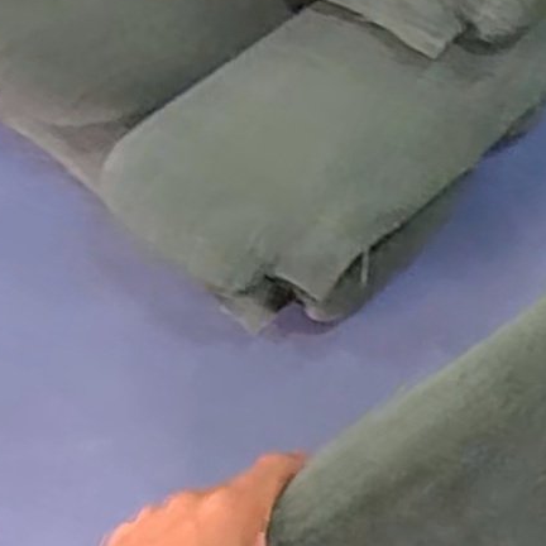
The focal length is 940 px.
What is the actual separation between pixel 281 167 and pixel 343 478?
0.891ft

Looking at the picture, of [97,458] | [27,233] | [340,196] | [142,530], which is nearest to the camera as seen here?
[142,530]

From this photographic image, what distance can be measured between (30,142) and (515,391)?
59.1cm

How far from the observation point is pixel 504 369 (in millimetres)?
493

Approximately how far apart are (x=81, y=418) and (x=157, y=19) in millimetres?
342

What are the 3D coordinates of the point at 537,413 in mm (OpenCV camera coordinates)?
(146, 78, 509)

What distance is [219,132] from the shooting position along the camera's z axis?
2.330 feet

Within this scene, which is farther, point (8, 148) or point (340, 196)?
point (8, 148)

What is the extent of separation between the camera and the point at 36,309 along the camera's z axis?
835 millimetres

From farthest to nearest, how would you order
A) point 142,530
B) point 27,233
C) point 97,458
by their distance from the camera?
point 27,233, point 97,458, point 142,530

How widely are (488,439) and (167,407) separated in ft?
1.106

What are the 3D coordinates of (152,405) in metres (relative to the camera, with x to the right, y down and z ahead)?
(-0.095, 0.105, 0.773)

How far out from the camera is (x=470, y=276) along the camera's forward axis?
0.772 m

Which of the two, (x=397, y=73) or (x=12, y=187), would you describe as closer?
(x=397, y=73)

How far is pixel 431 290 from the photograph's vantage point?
772mm

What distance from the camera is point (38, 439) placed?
0.781 meters

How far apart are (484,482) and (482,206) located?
0.340 meters

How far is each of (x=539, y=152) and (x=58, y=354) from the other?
451 mm

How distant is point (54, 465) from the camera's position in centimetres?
76.6

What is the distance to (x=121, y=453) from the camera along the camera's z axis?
75.9 cm

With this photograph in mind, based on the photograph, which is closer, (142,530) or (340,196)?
(142,530)

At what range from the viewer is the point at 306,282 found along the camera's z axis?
2.159 ft

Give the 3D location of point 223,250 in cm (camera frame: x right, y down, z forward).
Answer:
(-3.4, -1.6, 66.0)
